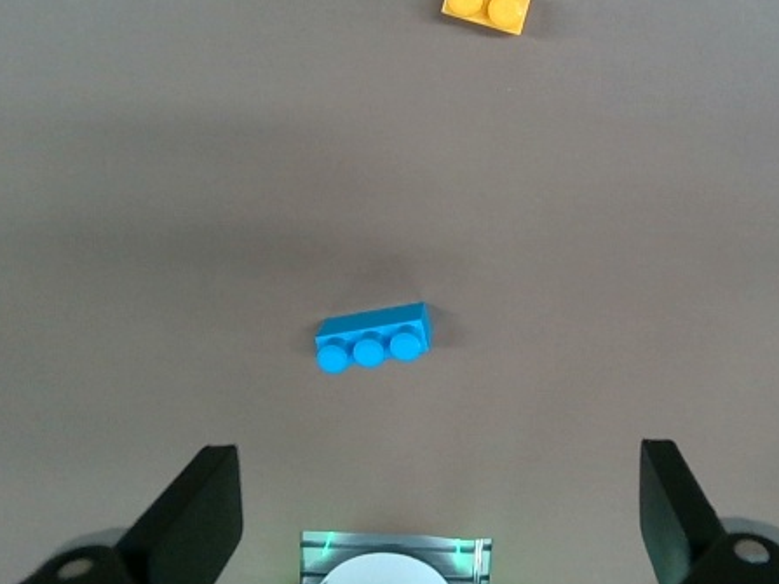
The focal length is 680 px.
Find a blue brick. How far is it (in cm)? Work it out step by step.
Position in the image: (366, 339)
Edge pixels: (315, 349), (430, 328)
Apparent size = √((430 − 315)² + (349 − 328)²) = 117 px
Actual size ≈ 10.1 cm
Distance from the camera = focal length × actual size / apparent size = 680 × 10.1 / 117 = 58.7 cm
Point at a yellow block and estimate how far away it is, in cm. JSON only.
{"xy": [474, 0], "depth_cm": 50.5}
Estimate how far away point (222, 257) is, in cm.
60.2
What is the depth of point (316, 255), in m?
0.60
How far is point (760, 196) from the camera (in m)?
0.59
